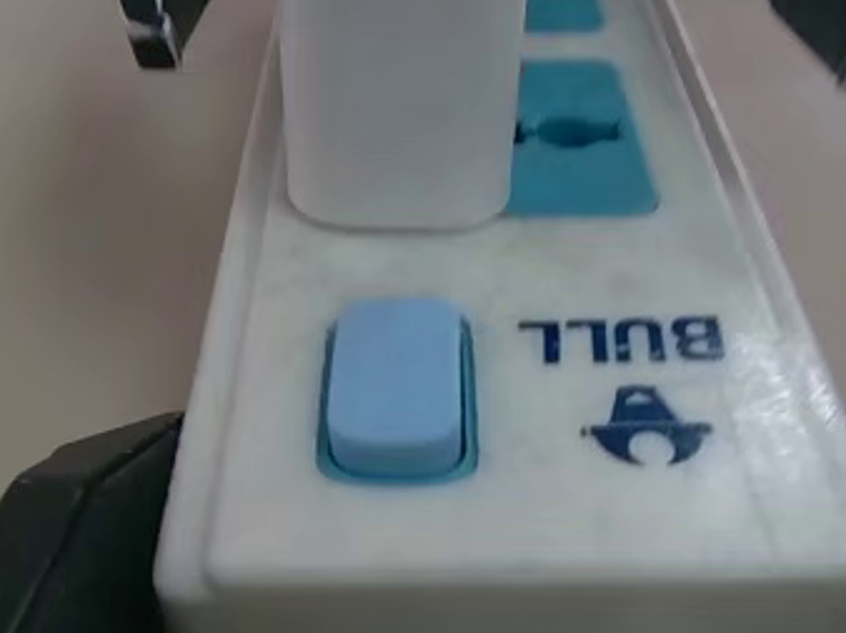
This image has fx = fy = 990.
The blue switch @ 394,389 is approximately 1.3 cm in width.
